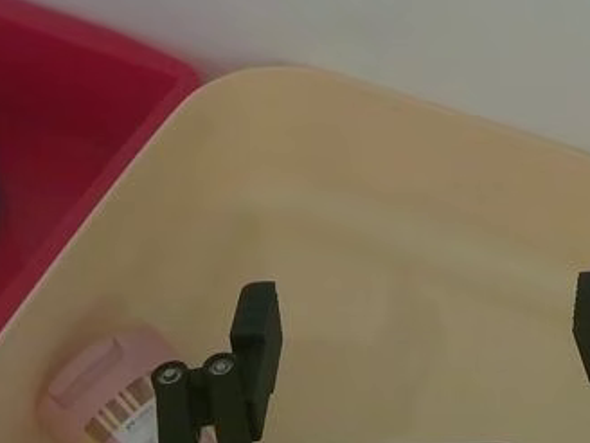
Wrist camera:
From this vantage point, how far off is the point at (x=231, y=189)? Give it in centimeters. 34.5cm
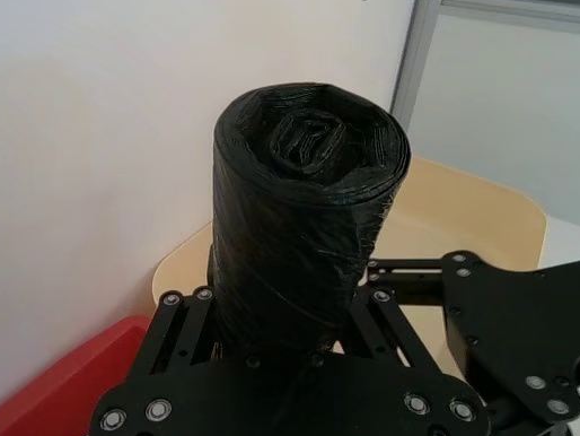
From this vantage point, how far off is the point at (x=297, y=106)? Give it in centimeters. 11.6cm
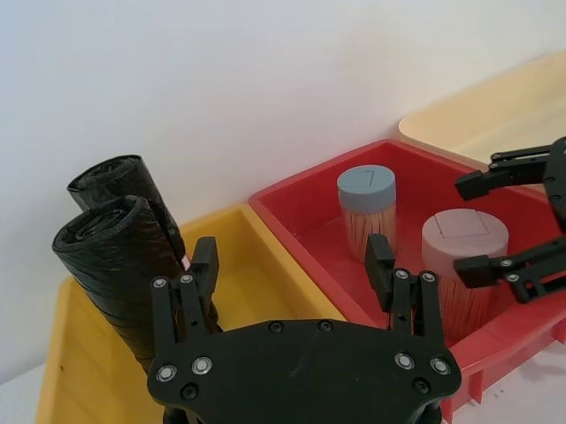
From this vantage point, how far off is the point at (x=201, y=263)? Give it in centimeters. 15.1cm
